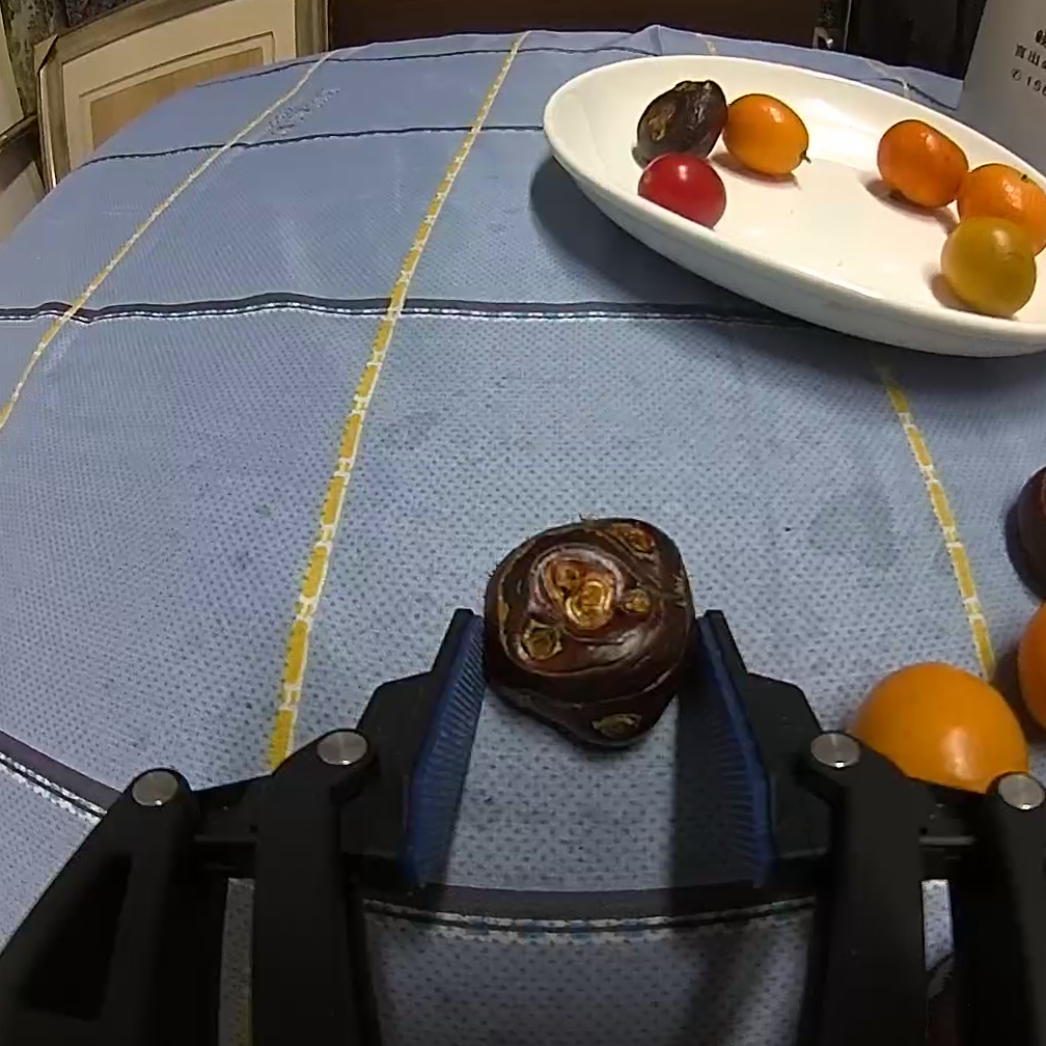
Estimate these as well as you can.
<question>To get the dark brown fruit at pixel (586,606) over to the white plate at pixel (811,246), would it have to go right or left in the image?</question>
<answer>right</answer>
<question>Check this for me: is the dark brown fruit at pixel (586,606) narrower than 8.3 cm? Reply YES or NO.</question>
<answer>YES</answer>
<question>i need to know: does the white plate at pixel (811,246) go farther from the camera or closer to the camera when it's moved to the dark brown fruit at pixel (586,606)?</question>
<answer>closer</answer>
